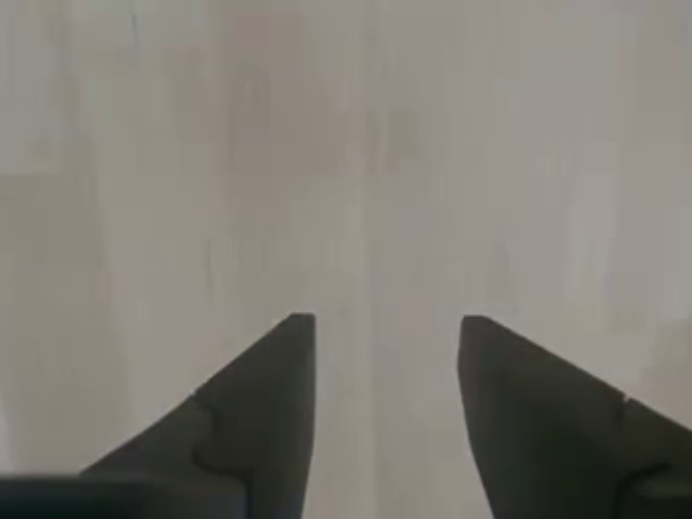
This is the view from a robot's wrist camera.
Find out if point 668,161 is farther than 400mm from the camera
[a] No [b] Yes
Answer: [a]
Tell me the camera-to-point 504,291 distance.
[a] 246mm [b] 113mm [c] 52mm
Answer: [a]
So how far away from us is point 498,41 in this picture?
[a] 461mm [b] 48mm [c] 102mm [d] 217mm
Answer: [d]
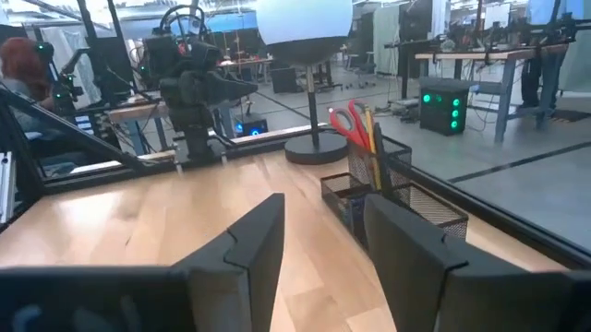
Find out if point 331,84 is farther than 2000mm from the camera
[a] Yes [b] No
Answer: [a]
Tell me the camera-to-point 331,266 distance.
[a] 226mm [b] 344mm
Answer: [b]
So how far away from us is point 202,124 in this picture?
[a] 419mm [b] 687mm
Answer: [b]
